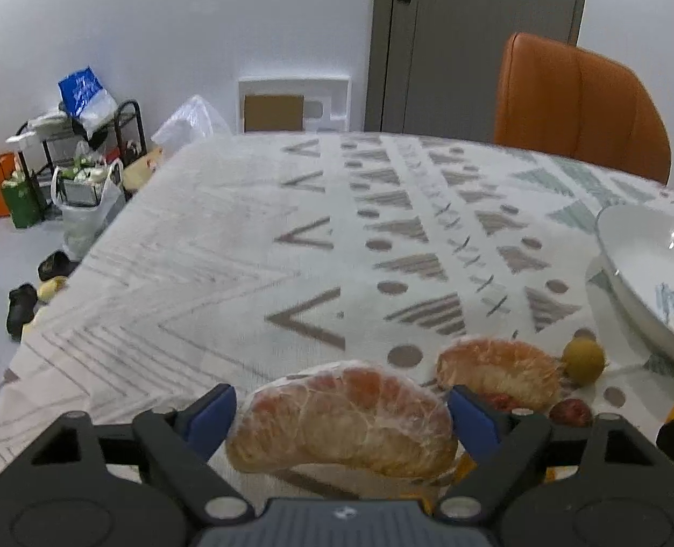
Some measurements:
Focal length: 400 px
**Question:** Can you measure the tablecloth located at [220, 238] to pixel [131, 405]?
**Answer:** 0.144 m

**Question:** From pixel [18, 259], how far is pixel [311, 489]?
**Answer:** 1.914 m

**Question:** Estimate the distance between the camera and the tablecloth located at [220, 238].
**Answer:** 0.284 m

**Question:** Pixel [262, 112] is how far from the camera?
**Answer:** 1.528 m

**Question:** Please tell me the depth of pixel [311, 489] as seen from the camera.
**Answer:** 0.151 m

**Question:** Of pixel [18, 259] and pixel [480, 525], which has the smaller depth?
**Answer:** Pixel [480, 525]

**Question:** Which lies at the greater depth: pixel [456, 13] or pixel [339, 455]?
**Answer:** Pixel [456, 13]

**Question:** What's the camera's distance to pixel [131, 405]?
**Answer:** 0.174 m

